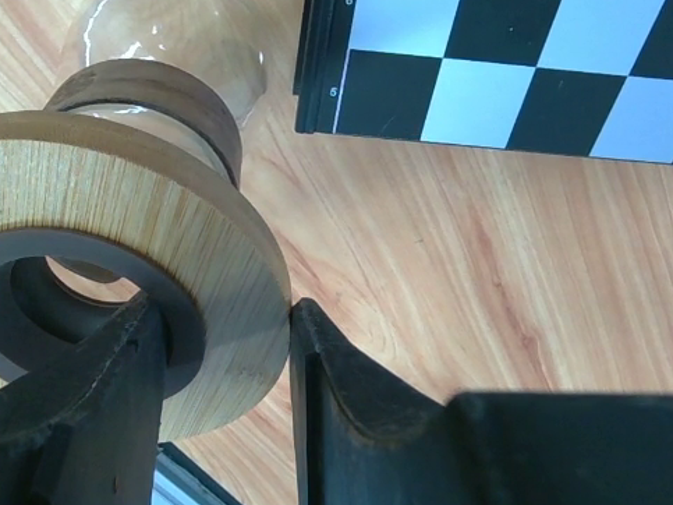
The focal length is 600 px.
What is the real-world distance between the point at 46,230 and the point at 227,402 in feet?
0.21

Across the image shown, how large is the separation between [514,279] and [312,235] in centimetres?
12.0

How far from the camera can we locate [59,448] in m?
0.07

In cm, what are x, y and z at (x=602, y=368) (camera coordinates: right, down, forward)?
(16.9, 7.5, 41.5)

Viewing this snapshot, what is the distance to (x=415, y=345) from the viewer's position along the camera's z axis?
1.269ft

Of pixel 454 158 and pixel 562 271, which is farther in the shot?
pixel 562 271

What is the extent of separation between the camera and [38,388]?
82 mm

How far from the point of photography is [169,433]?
6.11 inches

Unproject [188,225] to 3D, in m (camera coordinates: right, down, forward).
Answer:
(-0.030, -0.005, 0.117)

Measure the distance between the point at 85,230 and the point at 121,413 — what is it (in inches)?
1.55

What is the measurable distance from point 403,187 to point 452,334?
0.12 m

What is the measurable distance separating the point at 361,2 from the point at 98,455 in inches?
7.11

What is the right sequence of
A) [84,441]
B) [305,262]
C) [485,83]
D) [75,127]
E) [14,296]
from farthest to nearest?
[305,262] > [485,83] > [14,296] > [75,127] > [84,441]

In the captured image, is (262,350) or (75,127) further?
(262,350)

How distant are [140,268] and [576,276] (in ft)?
0.97

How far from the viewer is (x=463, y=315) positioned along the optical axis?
14.67 inches

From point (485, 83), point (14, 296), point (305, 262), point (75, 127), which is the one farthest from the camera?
point (305, 262)

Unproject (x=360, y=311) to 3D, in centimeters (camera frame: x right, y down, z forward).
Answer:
(1.3, 3.5, 36.4)

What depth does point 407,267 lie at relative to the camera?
34.5 cm

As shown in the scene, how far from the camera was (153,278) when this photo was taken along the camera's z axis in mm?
123

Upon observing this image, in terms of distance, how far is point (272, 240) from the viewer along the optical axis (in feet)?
0.44

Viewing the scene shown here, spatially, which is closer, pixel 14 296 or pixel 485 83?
pixel 14 296

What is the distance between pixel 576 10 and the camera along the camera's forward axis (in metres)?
0.22
